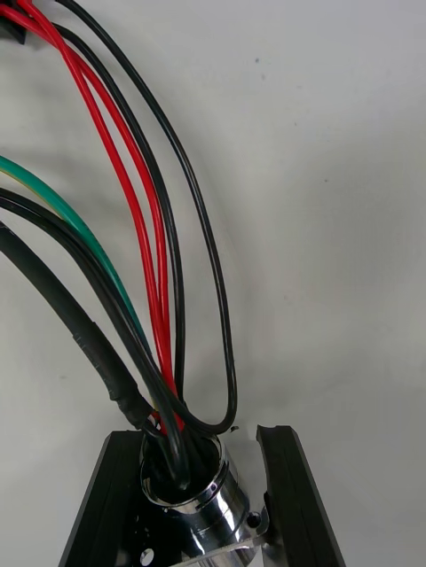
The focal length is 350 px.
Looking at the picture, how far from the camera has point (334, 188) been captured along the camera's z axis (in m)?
0.100

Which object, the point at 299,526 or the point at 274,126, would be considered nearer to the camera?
the point at 299,526

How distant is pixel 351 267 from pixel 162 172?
0.203 feet

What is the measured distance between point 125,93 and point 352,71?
2.51 inches

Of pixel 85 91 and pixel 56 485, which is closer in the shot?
pixel 85 91

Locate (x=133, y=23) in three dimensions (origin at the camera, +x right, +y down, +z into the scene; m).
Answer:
(-0.021, -0.070, 0.093)

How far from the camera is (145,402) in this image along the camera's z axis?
8.2 cm

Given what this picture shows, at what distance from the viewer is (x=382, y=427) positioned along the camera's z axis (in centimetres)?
11.0

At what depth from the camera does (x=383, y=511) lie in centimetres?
11.3

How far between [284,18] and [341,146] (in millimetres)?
38

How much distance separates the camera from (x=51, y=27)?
3.27 inches

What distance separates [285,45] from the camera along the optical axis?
3.75 inches

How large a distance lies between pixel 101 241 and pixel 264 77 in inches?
2.55

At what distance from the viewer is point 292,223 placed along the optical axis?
0.332 feet

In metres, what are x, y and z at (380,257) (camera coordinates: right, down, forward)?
(0.051, -0.007, 0.103)

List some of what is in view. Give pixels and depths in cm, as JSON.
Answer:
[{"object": "harness", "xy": [160, 292], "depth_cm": 9.4}]

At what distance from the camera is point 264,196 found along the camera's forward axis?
0.100 meters
